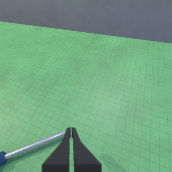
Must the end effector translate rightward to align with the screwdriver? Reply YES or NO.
NO.
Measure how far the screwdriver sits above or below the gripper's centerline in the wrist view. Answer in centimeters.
Down by 4 centimetres.
